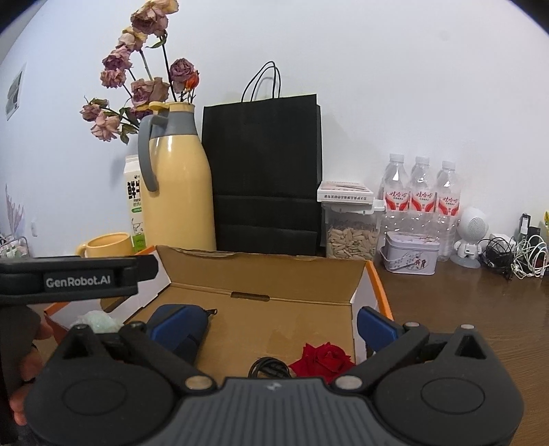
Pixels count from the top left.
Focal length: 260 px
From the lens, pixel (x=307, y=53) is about 47 cm away.
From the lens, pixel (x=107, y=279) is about 10 cm away.
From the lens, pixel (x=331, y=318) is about 32 cm away.
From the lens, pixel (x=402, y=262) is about 44 cm away.
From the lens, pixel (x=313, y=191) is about 46 cm away.
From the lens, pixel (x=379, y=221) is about 44 cm away.
